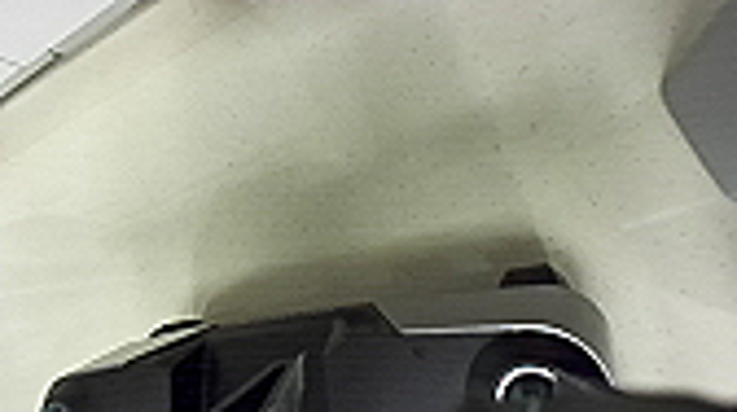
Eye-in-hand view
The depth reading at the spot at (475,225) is 23.3 in.
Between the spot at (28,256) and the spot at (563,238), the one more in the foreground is the spot at (563,238).
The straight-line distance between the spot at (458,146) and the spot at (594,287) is 10.7 in.
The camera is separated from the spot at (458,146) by 24.2 in.
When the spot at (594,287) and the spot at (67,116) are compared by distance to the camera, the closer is the spot at (594,287).
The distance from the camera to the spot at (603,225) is 21.0 in.
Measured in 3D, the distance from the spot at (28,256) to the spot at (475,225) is 41.5 in.
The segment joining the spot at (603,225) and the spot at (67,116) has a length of 44.7 in.
